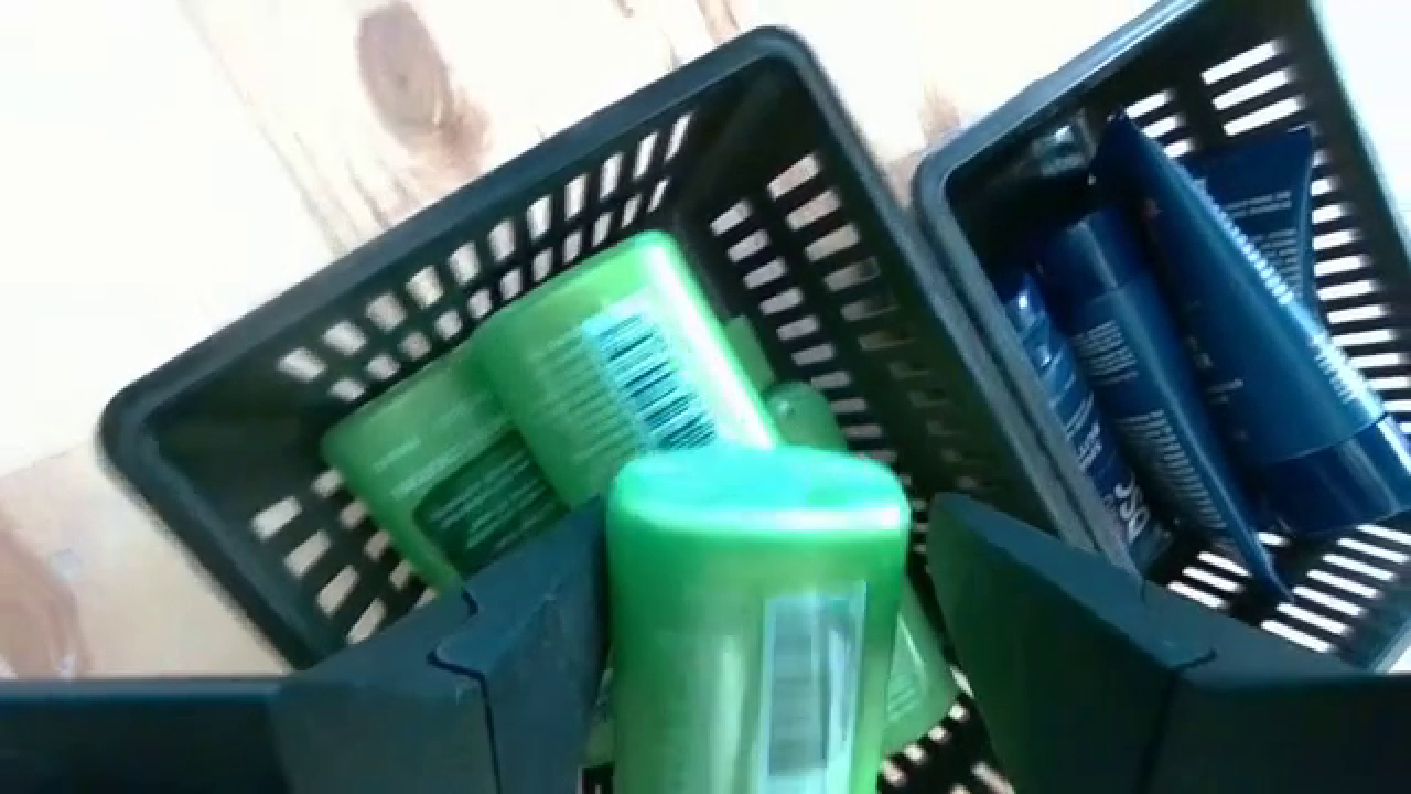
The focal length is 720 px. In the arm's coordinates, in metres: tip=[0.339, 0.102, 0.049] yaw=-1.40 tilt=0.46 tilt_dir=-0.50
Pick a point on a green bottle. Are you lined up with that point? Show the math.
Green bottle: pixel (757, 532)
Spot straight below the gripper: (789, 517)
Offset right in the image ≈ -0.015 m
Offset up in the image ≈ 0.004 m
Image right, in the arm's axes = (cos(yaw), sin(yaw)) = (cos(-1.40), sin(-1.40)) = (0.170, -0.985)
Image up, in the arm's axes = (-sin(yaw), cos(yaw)) = (0.985, 0.170)
Move = offset right · image right + offset up · image up = -0.015 · (0.170, -0.985) + 0.004 · (0.985, 0.170) = (0.001, 0.015) m
Goal = tip + move = (0.339, 0.102) + (0.001, 0.015) = (0.340, 0.117) m
Distance to move = √(0.001² + 0.015²) = 0.015 m
Lined up (within 0.02 m)? 0.015 < 0.02, so yes
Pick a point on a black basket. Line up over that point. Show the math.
Black basket: pixel (1202, 51)
Spot straight below the gripper: (789, 517)
Offset right in the image ≈ 0.113 m
Offset up in the image ≈ 0.098 m
Image right, in the arm's axes = (cos(yaw), sin(yaw)) = (cos(-1.40), sin(-1.40)) = (0.170, -0.985)
Image up, in the arm's axes = (-sin(yaw), cos(yaw)) = (0.985, 0.170)
Move = offset right · image right + offset up · image up = 0.113 · (0.170, -0.985) + 0.098 · (0.985, 0.170) = (0.116, -0.095) m
Goal = tip + move = (0.339, 0.102) + (0.116, -0.095) = (0.455, 0.007) m
Distance to move = √(0.116² + (-0.095)²) = 0.150 m
Lined up to begin with (within 0.02 m)? 0.150 ≥ 0.02, so no
